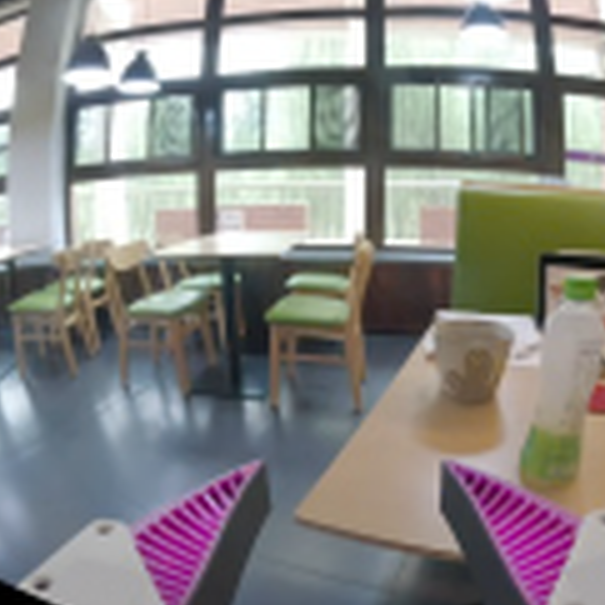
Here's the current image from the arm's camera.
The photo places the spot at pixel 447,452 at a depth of 0.41 m.
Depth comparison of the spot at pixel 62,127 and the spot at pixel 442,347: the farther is the spot at pixel 62,127.
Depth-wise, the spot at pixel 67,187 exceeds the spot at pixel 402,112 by 0.75 m.
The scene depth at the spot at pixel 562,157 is 2.86 m.
